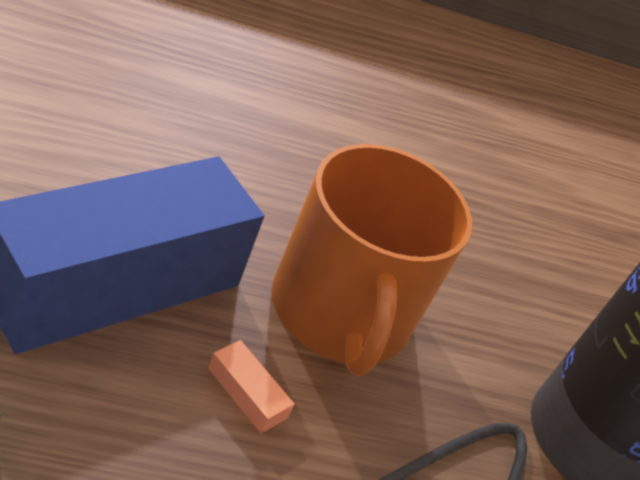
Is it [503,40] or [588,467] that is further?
[503,40]

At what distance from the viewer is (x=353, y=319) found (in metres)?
0.510

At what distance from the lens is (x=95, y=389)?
472 millimetres

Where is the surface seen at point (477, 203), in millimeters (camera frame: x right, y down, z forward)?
(116, -27, 682)

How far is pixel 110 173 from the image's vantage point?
0.585m

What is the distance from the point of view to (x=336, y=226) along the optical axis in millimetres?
480

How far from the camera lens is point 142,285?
49.3 centimetres

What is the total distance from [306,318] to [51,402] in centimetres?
14.6

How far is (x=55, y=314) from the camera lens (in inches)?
18.38

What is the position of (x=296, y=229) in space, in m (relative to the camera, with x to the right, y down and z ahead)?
(-0.013, -0.006, 0.523)

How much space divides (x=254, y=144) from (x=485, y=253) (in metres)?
0.178

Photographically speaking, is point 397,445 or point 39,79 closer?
point 397,445

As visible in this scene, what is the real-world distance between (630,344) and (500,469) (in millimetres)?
105

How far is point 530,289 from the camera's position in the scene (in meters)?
0.632

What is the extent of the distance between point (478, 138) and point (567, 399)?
0.933ft

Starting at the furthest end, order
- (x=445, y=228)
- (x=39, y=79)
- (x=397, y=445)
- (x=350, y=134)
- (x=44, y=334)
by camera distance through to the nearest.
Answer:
(x=350, y=134) → (x=39, y=79) → (x=445, y=228) → (x=397, y=445) → (x=44, y=334)

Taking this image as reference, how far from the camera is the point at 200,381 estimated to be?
496 millimetres
